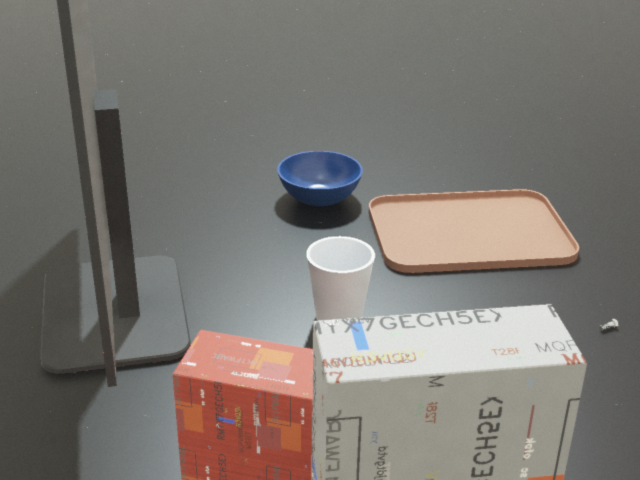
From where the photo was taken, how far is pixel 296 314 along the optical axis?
115.6 centimetres

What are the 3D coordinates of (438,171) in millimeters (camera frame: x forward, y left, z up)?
(1499, -190, 110)

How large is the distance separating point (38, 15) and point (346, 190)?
114.5 centimetres

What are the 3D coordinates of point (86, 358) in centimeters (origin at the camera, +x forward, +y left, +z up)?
(106.0, 26.4, -13.4)

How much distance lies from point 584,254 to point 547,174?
24.2cm

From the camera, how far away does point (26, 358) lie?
1074mm

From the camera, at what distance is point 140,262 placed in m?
1.235

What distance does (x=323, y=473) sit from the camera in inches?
22.73

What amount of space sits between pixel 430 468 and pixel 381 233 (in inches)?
29.91

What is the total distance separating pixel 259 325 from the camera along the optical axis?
1.135 m

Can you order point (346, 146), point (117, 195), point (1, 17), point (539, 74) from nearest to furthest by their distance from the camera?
point (117, 195) < point (346, 146) < point (539, 74) < point (1, 17)

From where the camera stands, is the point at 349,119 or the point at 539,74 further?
the point at 539,74

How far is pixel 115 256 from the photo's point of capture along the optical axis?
1.082 m

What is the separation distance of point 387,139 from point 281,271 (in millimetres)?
451

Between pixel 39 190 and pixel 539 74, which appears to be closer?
pixel 39 190

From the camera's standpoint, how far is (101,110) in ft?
3.247

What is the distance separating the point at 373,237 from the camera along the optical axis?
1.318 meters
